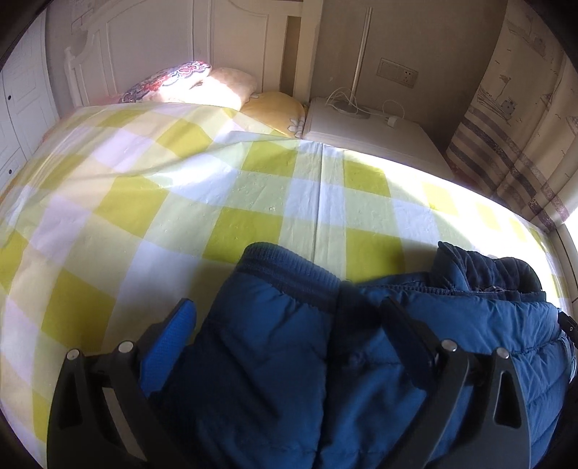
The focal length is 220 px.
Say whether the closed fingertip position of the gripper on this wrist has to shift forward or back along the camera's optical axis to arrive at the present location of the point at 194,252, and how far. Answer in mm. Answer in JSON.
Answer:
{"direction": "forward", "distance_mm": 36}

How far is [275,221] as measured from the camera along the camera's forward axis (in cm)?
19.4

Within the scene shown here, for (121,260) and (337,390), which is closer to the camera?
(337,390)

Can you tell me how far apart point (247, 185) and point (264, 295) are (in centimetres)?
14.0

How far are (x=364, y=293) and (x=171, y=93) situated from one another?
0.726 metres

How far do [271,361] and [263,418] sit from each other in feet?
0.092

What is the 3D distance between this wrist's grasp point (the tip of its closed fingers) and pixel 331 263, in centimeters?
5.8

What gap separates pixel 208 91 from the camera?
1.826 ft

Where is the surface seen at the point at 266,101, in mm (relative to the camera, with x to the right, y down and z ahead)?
(-76, -489, 692)

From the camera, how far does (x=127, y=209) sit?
0.158m

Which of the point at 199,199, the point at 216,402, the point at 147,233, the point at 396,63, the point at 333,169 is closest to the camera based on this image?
the point at 216,402

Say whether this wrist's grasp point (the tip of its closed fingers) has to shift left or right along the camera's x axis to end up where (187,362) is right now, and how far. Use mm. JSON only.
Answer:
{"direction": "left", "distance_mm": 50}

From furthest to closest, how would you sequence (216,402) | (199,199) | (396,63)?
(396,63) → (199,199) → (216,402)

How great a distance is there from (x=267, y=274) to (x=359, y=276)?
9.1 centimetres

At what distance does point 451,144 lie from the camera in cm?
62.2

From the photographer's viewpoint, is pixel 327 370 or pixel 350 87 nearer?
pixel 327 370

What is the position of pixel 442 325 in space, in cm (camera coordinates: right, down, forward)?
(8.9, 5.1, 10.0)

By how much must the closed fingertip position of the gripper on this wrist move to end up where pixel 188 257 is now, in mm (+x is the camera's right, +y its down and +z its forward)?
(-78, -19, 33)

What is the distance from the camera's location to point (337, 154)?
10.55 inches

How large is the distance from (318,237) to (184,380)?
147 mm

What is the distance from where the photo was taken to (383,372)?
8.8cm

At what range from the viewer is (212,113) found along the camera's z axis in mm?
256

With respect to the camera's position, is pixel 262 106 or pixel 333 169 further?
pixel 262 106

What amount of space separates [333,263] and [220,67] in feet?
3.095

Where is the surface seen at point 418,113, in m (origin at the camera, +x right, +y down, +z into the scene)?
(0.583, -0.555, 0.758)

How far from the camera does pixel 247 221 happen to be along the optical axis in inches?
7.50

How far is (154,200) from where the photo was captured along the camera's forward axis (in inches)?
6.93
